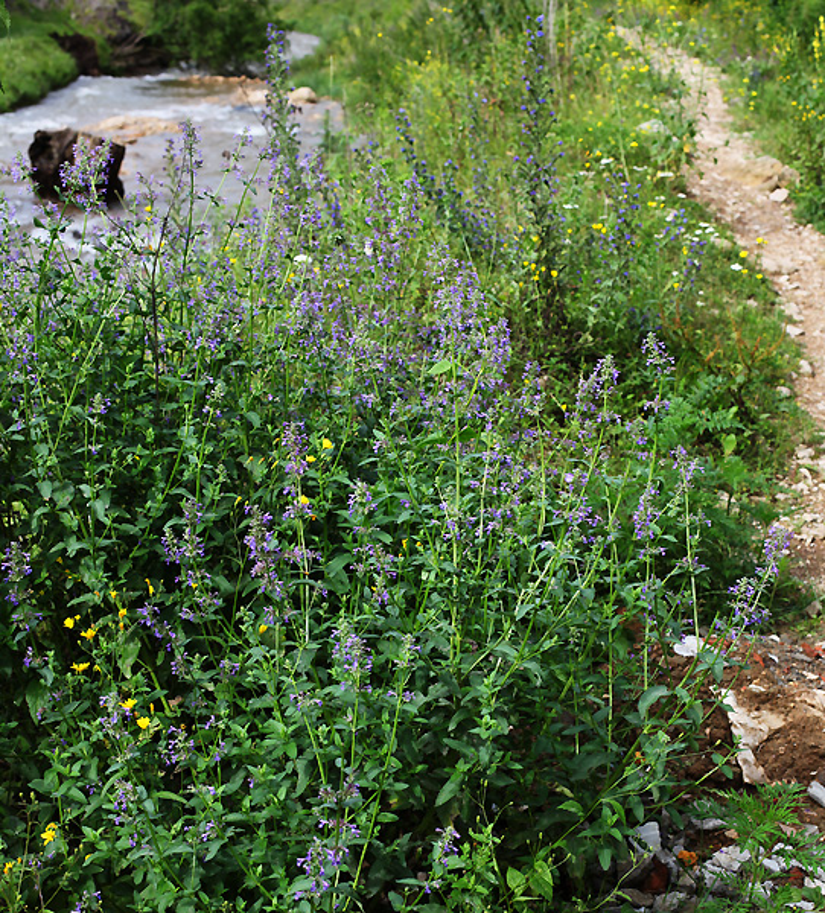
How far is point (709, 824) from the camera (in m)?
2.961
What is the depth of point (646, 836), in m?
2.801
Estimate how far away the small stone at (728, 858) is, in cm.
280.9
